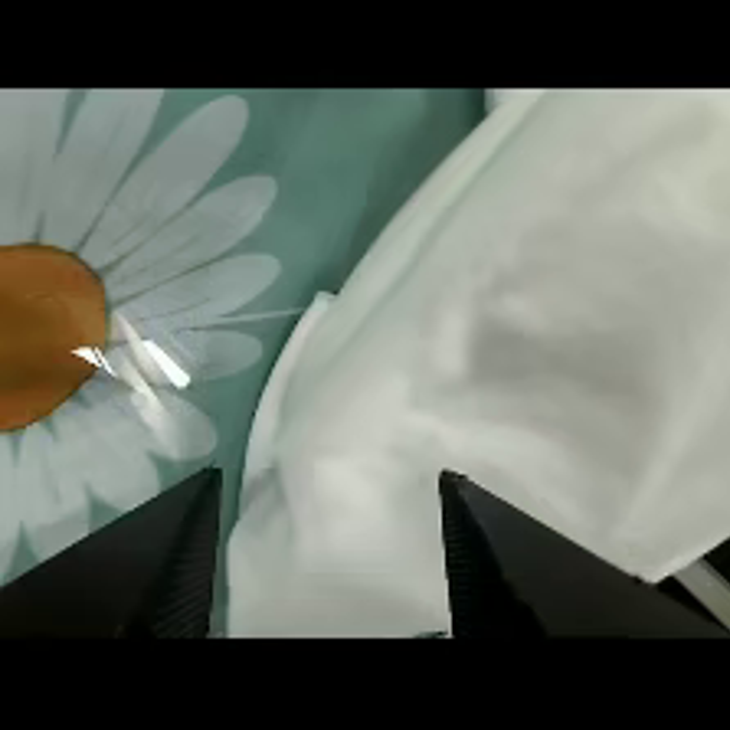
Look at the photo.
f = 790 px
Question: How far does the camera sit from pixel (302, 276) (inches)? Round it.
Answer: 8 in.

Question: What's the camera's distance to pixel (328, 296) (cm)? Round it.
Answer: 21 cm.

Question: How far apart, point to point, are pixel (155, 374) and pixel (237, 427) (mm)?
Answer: Straight line: 35 mm.

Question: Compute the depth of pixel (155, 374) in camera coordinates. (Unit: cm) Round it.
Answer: Its depth is about 18 cm.

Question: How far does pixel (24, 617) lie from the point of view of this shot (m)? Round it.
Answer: 0.07 m, roughly.

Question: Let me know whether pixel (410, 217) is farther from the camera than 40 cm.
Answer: No.

